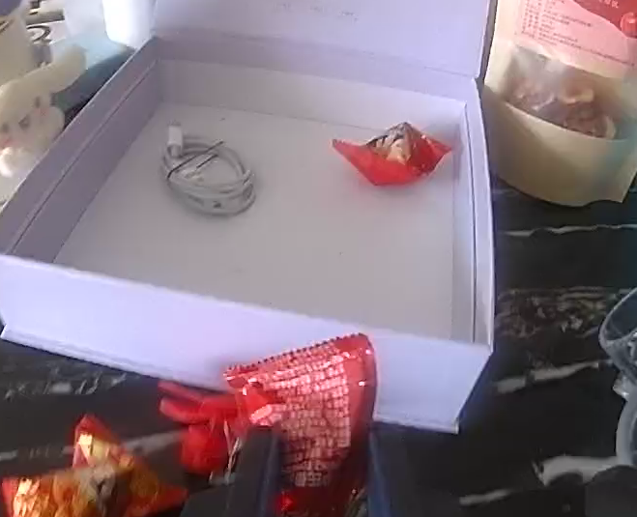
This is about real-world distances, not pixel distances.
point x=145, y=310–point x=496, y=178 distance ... 25.8 cm
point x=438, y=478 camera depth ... 23.5 cm
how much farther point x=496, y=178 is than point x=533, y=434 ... 13.5 cm
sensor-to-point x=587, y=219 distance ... 36.5 cm
